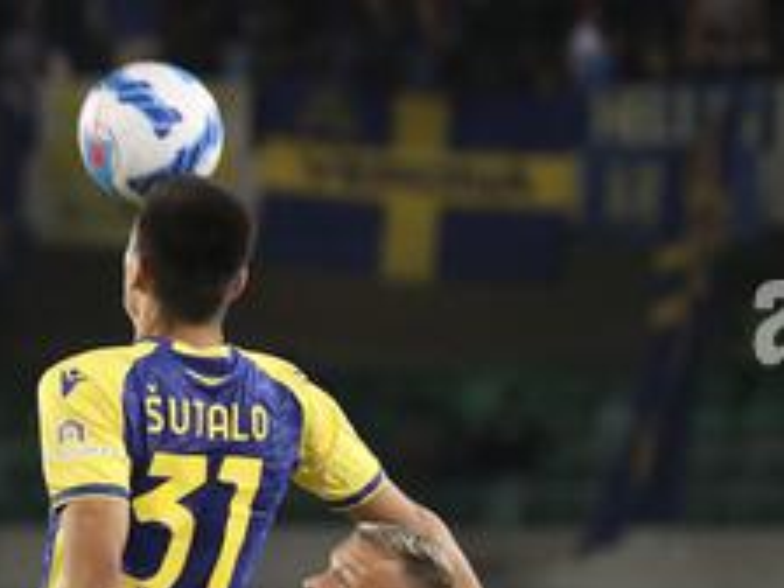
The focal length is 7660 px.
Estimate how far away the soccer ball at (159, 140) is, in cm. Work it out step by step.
Edges: (75, 132), (224, 132)
Actual size ≈ 31.1 cm
Apparent size = 224 - 75 = 149 px
Distance = focal length · actual size / apparent size = 7660 · 31.1 / 149 = 1598.8 cm
